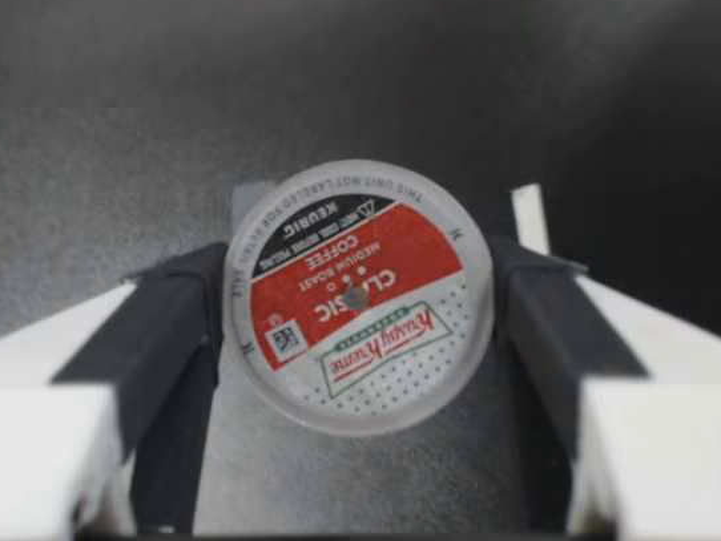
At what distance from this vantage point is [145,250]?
0.35 m

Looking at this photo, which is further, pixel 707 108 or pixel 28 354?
pixel 707 108

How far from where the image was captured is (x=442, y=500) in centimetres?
28.4

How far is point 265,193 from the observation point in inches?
13.51

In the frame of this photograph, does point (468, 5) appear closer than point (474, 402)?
No

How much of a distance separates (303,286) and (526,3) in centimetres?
26.5

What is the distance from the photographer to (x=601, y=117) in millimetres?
322

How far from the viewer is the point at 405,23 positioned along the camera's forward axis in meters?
0.36

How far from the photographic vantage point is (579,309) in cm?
9.0

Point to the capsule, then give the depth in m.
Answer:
(361, 293), 0.119 m

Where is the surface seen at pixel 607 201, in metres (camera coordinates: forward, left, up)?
(0.310, -0.090, 0.025)

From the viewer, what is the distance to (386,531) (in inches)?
11.18

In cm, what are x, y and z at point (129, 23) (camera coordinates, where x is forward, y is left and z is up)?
(39.2, 10.7, 11.5)

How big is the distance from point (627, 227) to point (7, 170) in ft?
0.87

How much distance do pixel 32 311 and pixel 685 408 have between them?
0.32 metres

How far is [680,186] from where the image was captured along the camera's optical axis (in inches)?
12.03

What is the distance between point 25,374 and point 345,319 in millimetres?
53
